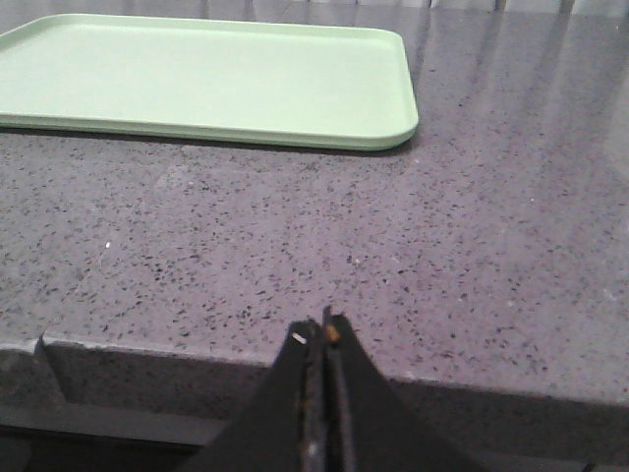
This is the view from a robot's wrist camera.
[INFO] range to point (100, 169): 279 millimeters.
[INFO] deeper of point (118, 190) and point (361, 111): Point (361, 111).
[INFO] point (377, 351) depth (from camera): 176 millimeters.
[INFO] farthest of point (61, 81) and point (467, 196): Point (61, 81).
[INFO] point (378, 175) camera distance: 282 millimeters.
